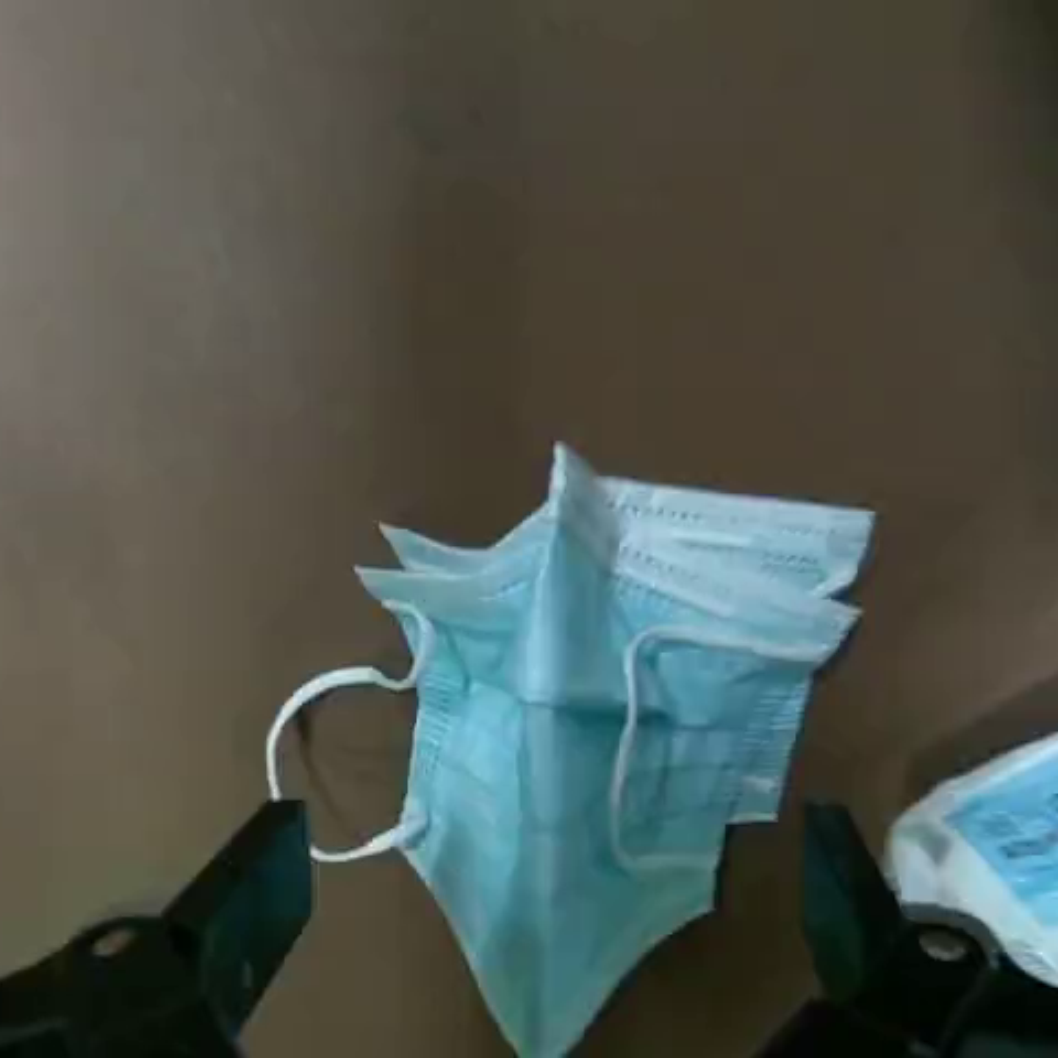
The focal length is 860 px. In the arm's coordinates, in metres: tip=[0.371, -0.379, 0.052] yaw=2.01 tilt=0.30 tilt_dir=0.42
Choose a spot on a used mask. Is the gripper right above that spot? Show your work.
Used mask: pixel (596, 699)
Going straight down, the gripper lands at: (571, 699)
Error right in the image ≈ 0.005 m
Error up in the image ≈ -0.003 m
Image right, in the arm's axes = (cos(yaw), sin(yaw)) = (cos(2.01), sin(2.01)) = (-0.425, 0.905)
Image up, in the arm's axes = (-sin(yaw), cos(yaw)) = (-0.905, -0.425)
Move = error right * image right + error up * image up = 0.005 * (-0.425, 0.905) + (-0.003) * (-0.905, -0.425) = (0.001, 0.006) m
Target = tip + move = (0.371, -0.379) + (0.001, 0.006) = (0.372, -0.373) m
Length of the move = sqrt(0.001^2 + 0.006^2) = 0.006 m
Lined up (within 0.02 m)? 0.006 < 0.02, so yes
